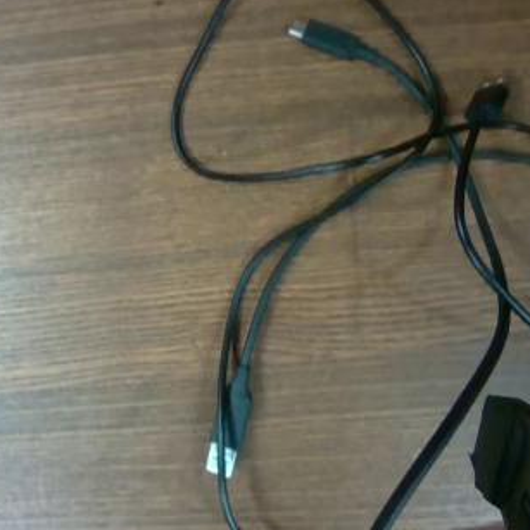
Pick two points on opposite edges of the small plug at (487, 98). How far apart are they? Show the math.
Real size: about 1.9 cm
Endpoints: (481, 124), (492, 83)
Size in the image = sqrt((492 - 481)^2 + (124 - 83)^2) = 42 px
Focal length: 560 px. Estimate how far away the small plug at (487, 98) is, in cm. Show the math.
Depth = focal length * real size / size in the image = 560 * 1.9 / 42 = 25.3 cm
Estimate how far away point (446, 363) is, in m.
0.250
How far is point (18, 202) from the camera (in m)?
0.260
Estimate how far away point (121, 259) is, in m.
0.257
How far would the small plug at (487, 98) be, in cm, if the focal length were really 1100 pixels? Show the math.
Depth = focal length * real size / size in the image = 1100 * 1.9 / 42 = 49.8 cm
